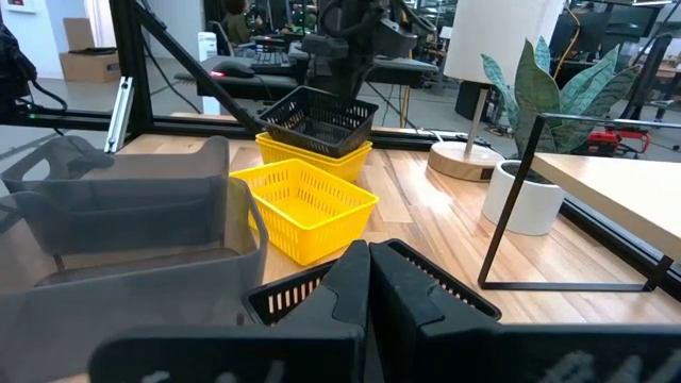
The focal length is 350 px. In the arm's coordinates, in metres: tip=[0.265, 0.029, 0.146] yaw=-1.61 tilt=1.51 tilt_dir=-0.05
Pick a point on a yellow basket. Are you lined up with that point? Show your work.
Yellow basket: pixel (315, 207)
Where the gripper would land if lowered straight down: below the picture
Gap right in the picture ≈ -0.027 m
Gap up in the picture ≈ 0.333 m
Picture right, in the arm's axes = (cos(yaw), sin(yaw)) = (cos(-1.61), sin(-1.61)) = (-0.039, -0.999)
Picture up, in the arm's axes = (-sin(yaw), cos(yaw)) = (0.999, -0.039)
Move = gap right * picture right + gap up * picture up = -0.027 * (-0.039, -0.999) + 0.333 * (0.999, -0.039) = (0.334, 0.014) m
Goal = tip + move = (0.265, 0.029) + (0.334, 0.014) = (0.599, 0.043) m
Distance to move = sqrt(0.334^2 + 0.014^2) = 0.334 m
Lined up (within 0.02 m)? 0.334 >= 0.02, so no
